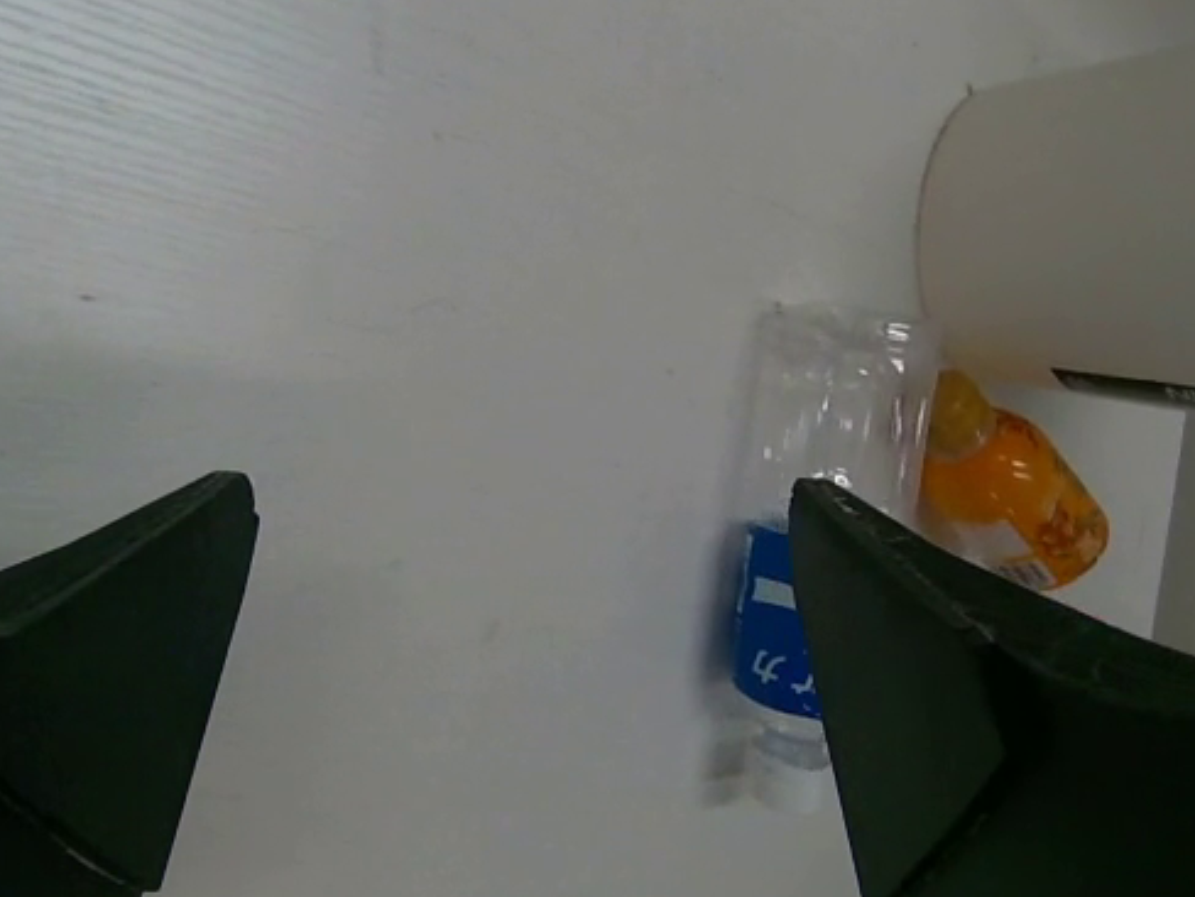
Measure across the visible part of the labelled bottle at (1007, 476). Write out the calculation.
Real span: about 6.5 cm
Endpoints: (943, 526), (1050, 444)
Span in the image = sqrt((1050 - 943)^2 + (526 - 444)^2) = 135 px
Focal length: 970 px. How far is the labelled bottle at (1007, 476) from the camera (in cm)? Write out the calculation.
Depth = focal length * real span / span in the image = 970 * 6.5 / 135 = 46.7 cm
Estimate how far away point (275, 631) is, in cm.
28.6
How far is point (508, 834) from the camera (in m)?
0.351
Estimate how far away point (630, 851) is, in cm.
39.4
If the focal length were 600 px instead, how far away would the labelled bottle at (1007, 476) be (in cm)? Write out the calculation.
Depth = focal length * real span / span in the image = 600 * 6.5 / 135 = 28.9 cm
